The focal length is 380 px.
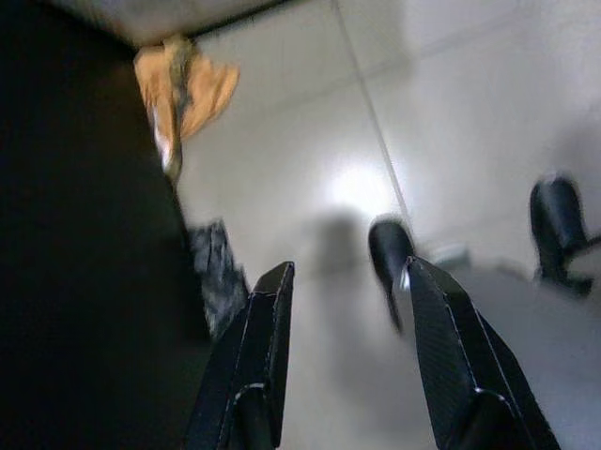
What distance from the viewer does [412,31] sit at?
0.607 m

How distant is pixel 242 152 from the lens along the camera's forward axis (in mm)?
647

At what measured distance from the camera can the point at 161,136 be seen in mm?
623

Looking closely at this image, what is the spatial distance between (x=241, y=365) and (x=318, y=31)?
0.652 meters

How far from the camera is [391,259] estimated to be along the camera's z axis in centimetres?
58.6

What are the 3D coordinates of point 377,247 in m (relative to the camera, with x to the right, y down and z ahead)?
(0.116, 0.036, 0.601)

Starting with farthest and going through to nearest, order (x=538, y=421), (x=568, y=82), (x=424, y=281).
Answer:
(x=568, y=82) → (x=424, y=281) → (x=538, y=421)

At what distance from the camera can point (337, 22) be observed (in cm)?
62.0

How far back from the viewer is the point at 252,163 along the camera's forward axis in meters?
0.645

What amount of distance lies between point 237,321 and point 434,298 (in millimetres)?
47

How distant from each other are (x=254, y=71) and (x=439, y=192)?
0.365 meters

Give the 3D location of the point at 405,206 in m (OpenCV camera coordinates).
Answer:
(0.164, -0.029, 0.617)

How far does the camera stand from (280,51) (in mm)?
633

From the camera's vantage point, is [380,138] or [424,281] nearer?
[424,281]

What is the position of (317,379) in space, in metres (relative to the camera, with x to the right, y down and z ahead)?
(0.023, 0.259, 0.639)

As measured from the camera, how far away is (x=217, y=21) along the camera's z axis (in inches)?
23.64

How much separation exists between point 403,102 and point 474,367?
1.967 feet

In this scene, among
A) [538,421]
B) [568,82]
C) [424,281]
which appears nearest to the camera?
[538,421]

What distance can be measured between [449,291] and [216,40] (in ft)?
2.200

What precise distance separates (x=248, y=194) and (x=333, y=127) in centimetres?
18.0

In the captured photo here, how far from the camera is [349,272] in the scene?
63.0cm

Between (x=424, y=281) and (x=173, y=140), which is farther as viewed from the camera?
(x=173, y=140)

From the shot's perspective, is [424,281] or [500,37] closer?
[424,281]
